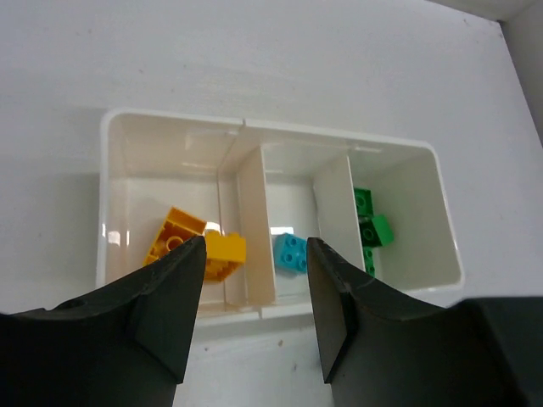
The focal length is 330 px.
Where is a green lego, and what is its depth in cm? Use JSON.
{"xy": [376, 232], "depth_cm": 34.4}
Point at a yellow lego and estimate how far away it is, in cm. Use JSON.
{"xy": [226, 252], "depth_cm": 25.9}
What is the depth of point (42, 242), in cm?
25.6
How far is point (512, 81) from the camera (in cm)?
61.0
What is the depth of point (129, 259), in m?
0.275
